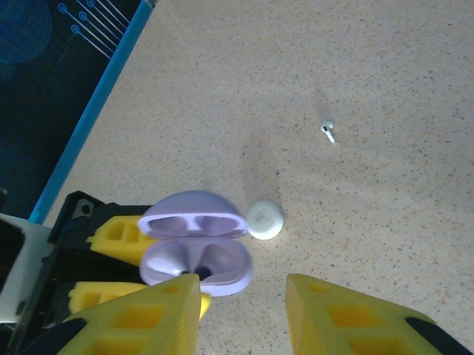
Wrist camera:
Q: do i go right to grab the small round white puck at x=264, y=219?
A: Yes
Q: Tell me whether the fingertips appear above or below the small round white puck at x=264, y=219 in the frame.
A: Below
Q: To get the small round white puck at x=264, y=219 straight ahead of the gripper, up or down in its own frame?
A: Down
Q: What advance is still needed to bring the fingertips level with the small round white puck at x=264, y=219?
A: Approximately 23.0 centimeters
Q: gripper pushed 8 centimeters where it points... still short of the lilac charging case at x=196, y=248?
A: No
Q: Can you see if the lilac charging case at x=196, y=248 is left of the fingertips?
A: Yes
